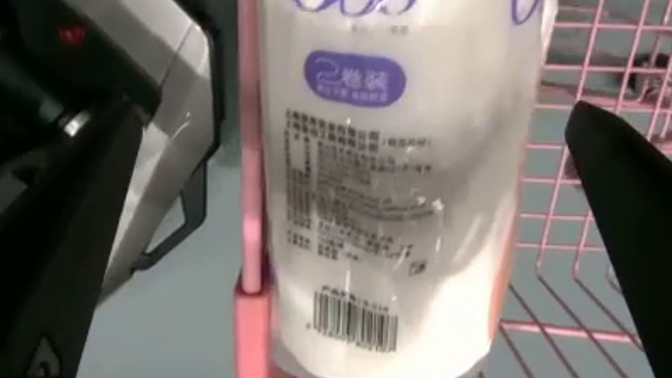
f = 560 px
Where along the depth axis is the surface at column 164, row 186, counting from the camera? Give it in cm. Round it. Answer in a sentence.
From where the picture was taken, the surface at column 164, row 186 is about 74 centimetres away.

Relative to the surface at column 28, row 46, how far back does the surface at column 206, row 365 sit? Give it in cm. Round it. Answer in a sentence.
In this image, the surface at column 206, row 365 is behind the surface at column 28, row 46 by roughly 43 centimetres.

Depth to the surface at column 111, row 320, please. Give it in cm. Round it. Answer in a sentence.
The camera is separated from the surface at column 111, row 320 by 104 centimetres.

